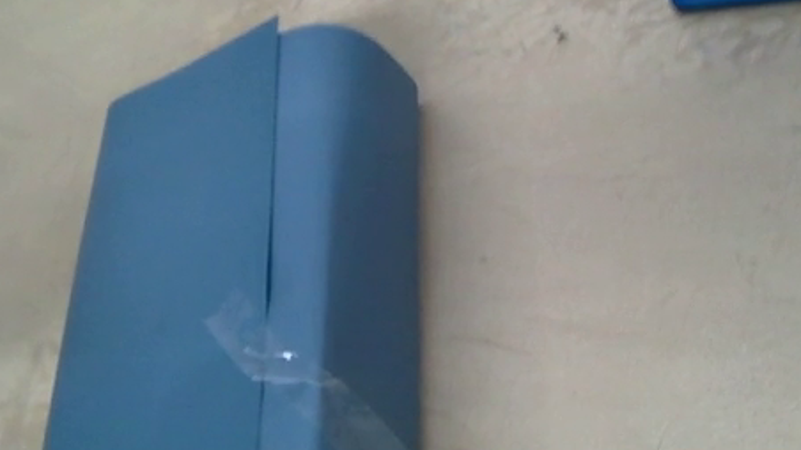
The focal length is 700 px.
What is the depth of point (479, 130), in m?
0.32
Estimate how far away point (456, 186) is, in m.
0.32
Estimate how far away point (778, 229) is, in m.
0.24
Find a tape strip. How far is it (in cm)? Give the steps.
Location: (358, 434)
Edges: (294, 408), (327, 373)
Size in pixels = √((327 - 294)² + (408 - 373)²) = 48 px
Physical size ≈ 1.6 cm
Depth = focal length × physical size / size in pixels = 700 × 1.6 / 48 = 23.3 cm
